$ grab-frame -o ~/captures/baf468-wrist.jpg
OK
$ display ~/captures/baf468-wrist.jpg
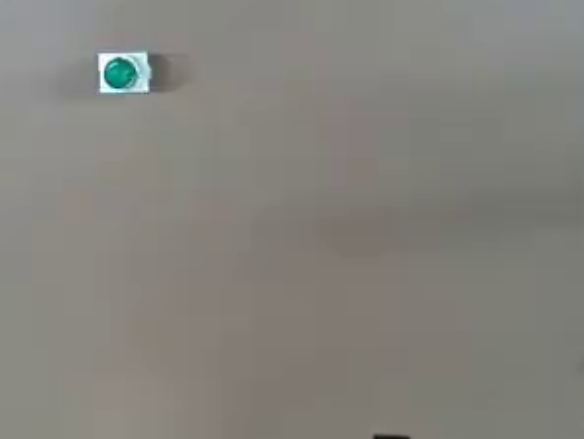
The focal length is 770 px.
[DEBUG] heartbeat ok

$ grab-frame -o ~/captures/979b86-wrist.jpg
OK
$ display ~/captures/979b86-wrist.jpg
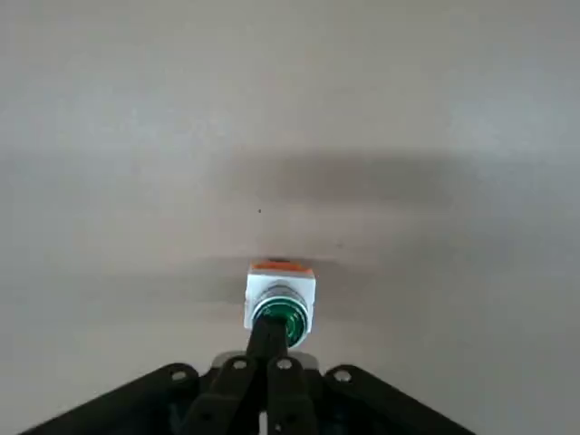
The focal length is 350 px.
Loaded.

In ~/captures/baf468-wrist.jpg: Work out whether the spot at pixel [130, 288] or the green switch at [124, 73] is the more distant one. spot at pixel [130, 288]
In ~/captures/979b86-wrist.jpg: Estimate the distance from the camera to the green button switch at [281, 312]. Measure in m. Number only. 0.166
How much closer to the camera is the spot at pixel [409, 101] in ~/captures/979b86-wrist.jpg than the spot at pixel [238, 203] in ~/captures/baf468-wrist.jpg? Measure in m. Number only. 0.430
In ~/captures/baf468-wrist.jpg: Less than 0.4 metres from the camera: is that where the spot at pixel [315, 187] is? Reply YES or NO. NO
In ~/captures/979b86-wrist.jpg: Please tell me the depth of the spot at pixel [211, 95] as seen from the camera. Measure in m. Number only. 0.208
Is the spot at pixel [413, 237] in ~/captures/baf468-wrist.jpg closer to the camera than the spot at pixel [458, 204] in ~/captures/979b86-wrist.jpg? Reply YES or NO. NO
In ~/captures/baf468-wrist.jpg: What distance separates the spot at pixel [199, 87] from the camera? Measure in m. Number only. 0.617
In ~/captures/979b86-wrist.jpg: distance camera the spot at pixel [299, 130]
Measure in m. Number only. 0.213
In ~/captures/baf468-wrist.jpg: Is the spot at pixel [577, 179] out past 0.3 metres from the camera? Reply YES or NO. YES
